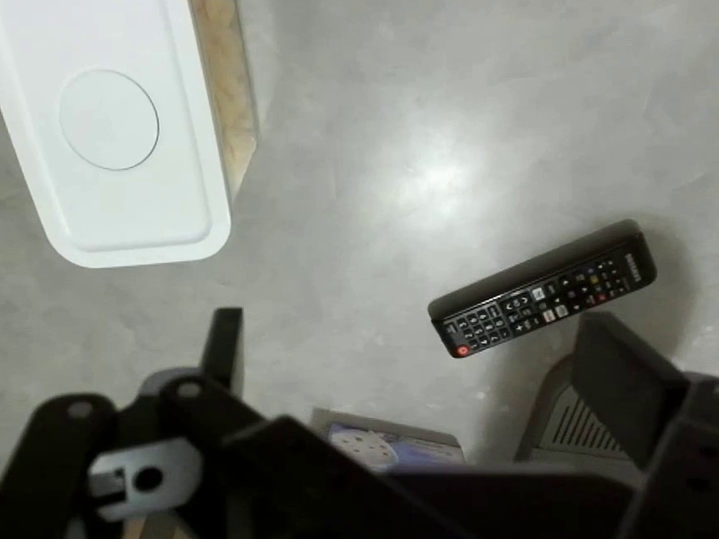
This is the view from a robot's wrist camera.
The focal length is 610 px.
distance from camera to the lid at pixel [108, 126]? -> The depth is 11.6 in.
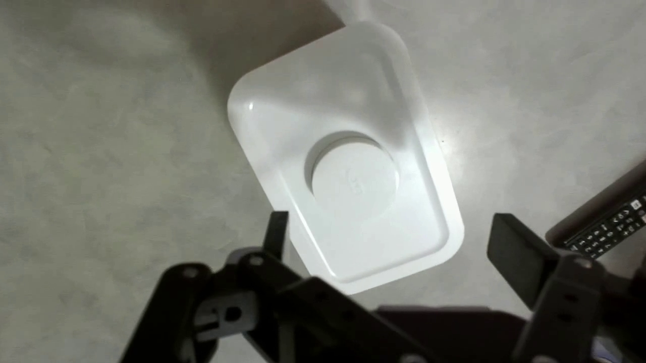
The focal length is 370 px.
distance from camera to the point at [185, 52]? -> The depth is 14.0 in.
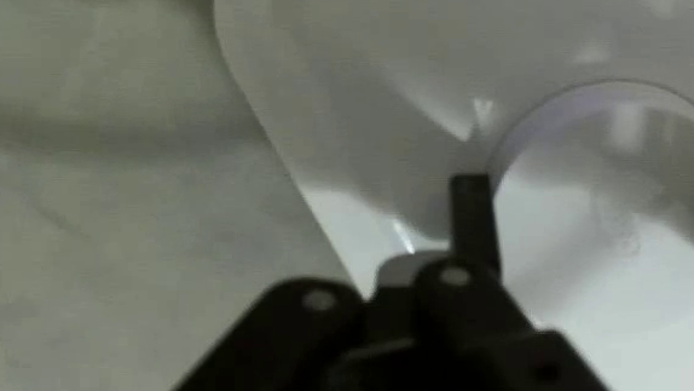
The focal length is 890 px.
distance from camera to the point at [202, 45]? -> The depth is 9.2 in.
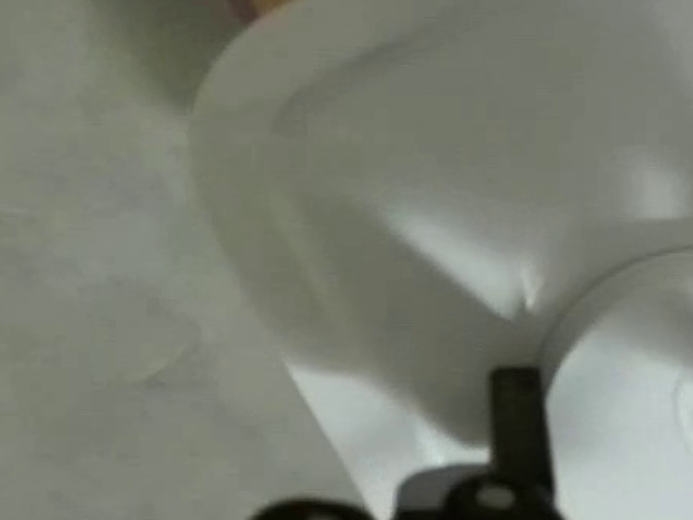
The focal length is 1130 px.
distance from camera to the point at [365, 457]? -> The depth is 7.2 in.
